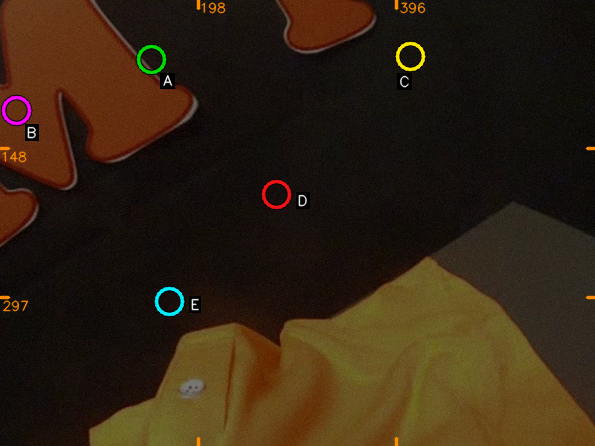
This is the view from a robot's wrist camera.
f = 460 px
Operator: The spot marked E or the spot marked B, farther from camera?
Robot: the spot marked E
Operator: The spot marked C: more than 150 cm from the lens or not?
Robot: no
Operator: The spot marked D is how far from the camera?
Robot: 65.6 cm
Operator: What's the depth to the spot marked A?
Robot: 55.6 cm
